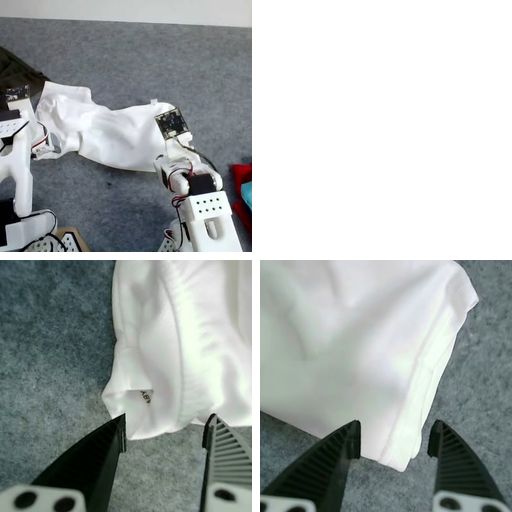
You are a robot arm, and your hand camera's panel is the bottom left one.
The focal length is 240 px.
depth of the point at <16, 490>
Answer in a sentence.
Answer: By my estimate, the point at <16, 490> is 7 cm from the camera.
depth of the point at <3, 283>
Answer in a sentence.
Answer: By my estimate, the point at <3, 283> is 12 cm from the camera.
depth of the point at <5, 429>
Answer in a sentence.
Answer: By my estimate, the point at <5, 429> is 15 cm from the camera.
